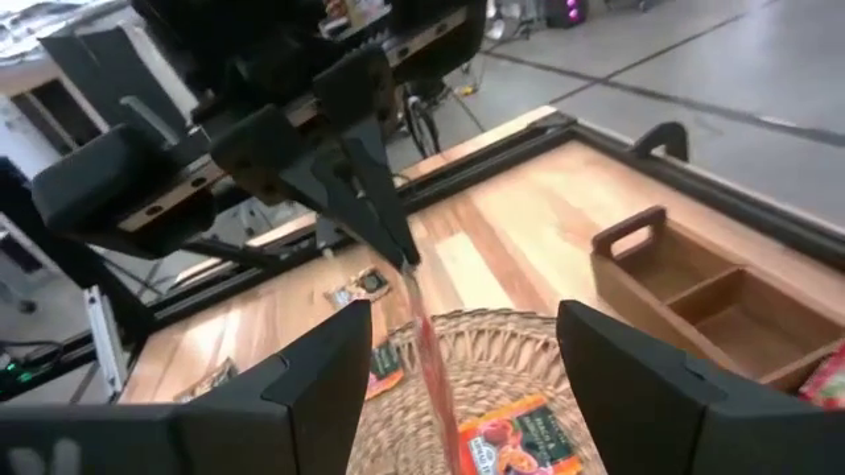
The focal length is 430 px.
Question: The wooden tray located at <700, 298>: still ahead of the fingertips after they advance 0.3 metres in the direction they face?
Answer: no

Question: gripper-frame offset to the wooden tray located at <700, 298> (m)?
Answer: right 0.190; down 0.094; forward 0.178

